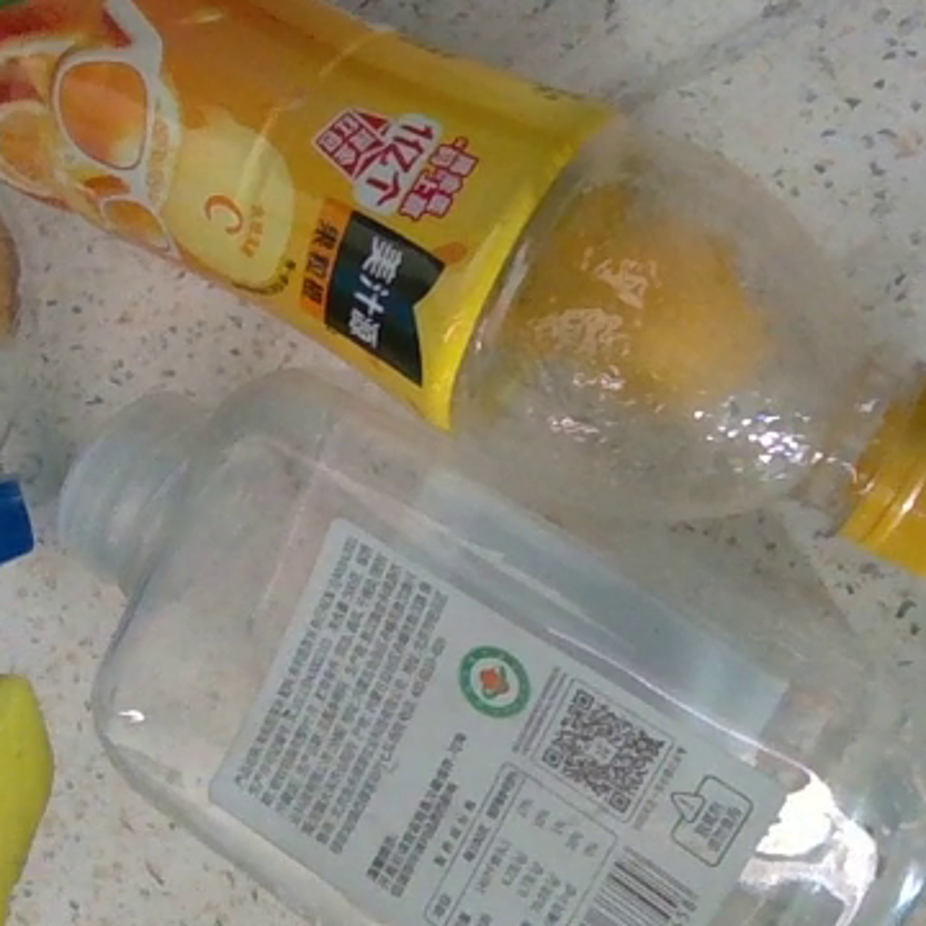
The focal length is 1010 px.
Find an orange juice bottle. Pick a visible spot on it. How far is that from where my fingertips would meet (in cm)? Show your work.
Where the fingertips would meet: at (541, 723), depth: about 9.3 cm
Orange juice bottle: at (564, 281), depth: about 15.0 cm
Forward = object depth - fingertip depth = 15.0 - 9.3 = 5.7 cm
Right of the fingertips: about 0.4 cm
Down from the fingertips: about -4.5 cm
Straight-line distance = sqrt(forward^2 + right^2 + down^2) = sqrt(5.7^2 + 0.4^2 + (-4.5)^2) = 7.3 cm
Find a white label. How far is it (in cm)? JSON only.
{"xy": [484, 790], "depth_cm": 16.6}
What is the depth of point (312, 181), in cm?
15.9
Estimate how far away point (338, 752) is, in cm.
17.4
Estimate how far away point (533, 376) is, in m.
0.155
